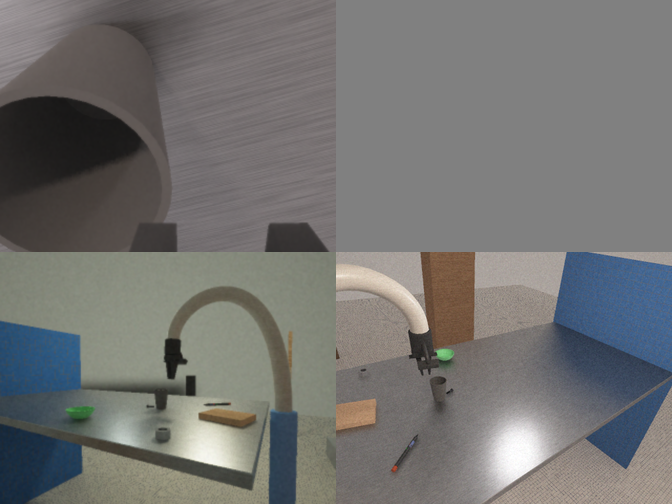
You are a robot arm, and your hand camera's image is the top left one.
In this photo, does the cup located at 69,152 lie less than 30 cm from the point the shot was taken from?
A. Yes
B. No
A
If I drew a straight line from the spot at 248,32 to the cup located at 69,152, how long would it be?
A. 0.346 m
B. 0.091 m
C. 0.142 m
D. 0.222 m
B
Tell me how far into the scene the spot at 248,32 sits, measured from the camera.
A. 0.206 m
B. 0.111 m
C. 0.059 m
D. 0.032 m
A
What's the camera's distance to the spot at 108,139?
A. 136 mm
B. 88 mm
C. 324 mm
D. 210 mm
D
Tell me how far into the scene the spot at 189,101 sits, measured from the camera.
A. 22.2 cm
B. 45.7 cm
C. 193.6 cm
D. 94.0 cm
A
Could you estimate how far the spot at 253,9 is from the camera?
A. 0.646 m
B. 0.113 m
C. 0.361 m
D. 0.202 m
D
